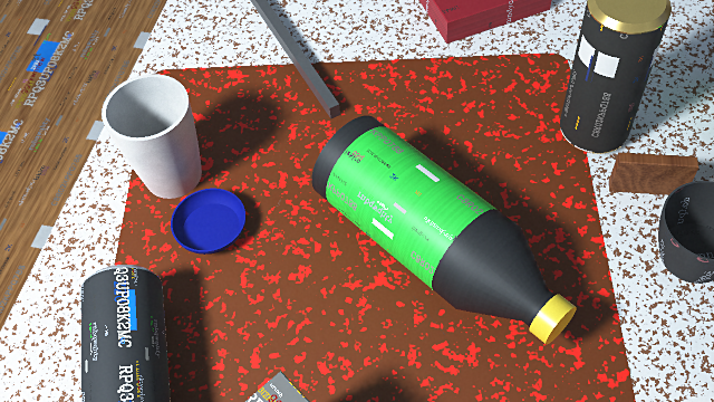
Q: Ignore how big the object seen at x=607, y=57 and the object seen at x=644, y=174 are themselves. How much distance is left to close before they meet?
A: Approx. 0.9 inches
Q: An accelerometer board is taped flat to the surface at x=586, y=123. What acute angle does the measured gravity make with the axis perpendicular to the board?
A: Approx. 90 deg
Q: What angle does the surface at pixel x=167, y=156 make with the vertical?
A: Approx. 5 deg
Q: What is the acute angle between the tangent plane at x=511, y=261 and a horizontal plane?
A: Approx. 29 deg
